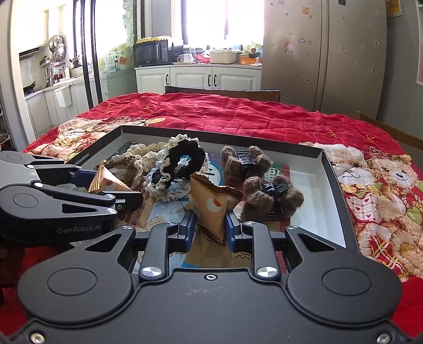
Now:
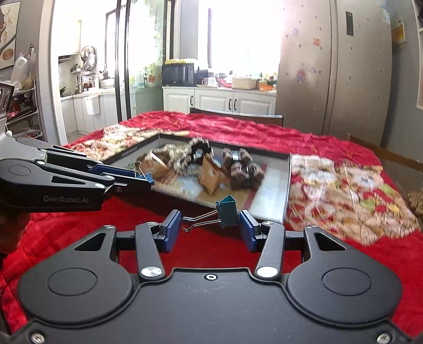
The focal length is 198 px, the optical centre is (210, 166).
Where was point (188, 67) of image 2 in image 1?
[161, 44]
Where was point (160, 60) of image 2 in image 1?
[130, 40]
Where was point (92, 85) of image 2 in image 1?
[63, 75]
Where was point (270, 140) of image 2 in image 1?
[275, 123]
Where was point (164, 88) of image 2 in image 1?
[137, 69]
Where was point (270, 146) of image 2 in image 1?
[279, 133]
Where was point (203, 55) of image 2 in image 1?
[177, 31]
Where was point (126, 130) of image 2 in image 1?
[86, 124]
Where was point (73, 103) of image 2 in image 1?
[44, 97]
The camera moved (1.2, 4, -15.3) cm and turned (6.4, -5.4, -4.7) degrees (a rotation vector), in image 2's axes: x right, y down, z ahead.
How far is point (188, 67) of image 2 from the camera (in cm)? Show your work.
In image 1: (161, 44)
Lens distortion: too large to triangulate
Depth by eye ~ 195.2 cm
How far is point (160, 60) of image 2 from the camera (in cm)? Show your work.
In image 1: (130, 40)
Lens distortion: too large to triangulate
Depth by eye ~ 219.9 cm
